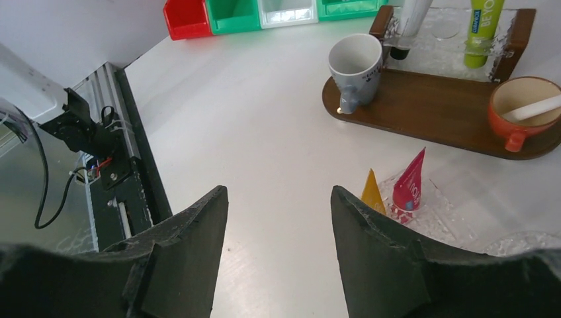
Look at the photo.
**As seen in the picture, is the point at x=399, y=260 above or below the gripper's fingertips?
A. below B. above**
A

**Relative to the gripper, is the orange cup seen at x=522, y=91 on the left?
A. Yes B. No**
B

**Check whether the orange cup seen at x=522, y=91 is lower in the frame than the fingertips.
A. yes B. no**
B

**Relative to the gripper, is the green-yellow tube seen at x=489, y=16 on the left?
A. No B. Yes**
A

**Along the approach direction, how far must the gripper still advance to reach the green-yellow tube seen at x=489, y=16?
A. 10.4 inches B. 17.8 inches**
A

